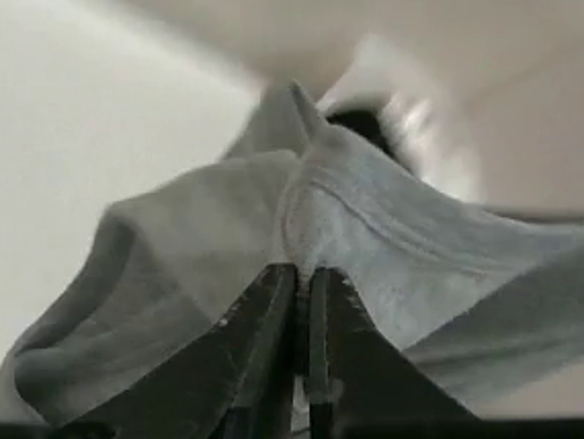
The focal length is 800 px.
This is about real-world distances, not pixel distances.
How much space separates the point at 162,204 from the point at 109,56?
1.937ft

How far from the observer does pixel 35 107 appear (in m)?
0.613

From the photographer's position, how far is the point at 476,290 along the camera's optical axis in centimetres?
18.4

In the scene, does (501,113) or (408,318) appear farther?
(501,113)

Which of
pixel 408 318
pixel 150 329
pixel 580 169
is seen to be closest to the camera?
pixel 150 329

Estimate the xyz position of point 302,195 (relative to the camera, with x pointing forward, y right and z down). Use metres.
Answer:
(0.161, 0.002, -0.005)

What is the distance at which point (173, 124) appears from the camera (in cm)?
74.8

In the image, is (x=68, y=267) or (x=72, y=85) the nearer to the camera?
(x=68, y=267)

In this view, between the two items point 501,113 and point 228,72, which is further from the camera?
point 501,113

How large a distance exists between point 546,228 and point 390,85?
0.744 meters

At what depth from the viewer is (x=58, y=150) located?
0.612 meters

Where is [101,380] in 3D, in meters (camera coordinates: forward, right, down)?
(0.153, -0.036, 0.030)

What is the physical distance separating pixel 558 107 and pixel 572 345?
0.796 m

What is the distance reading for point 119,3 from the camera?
71.2cm

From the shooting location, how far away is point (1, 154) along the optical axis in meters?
0.566

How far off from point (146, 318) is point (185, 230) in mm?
19

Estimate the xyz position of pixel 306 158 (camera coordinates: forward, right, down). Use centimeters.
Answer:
(16.1, 0.3, -1.2)

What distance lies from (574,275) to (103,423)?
0.486ft

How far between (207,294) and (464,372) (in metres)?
0.068

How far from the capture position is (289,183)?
0.160 metres

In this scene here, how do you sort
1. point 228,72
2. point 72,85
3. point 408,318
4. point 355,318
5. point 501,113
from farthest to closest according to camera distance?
1. point 501,113
2. point 228,72
3. point 72,85
4. point 408,318
5. point 355,318

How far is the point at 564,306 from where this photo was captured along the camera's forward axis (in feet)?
0.649

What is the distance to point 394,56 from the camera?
2.847ft
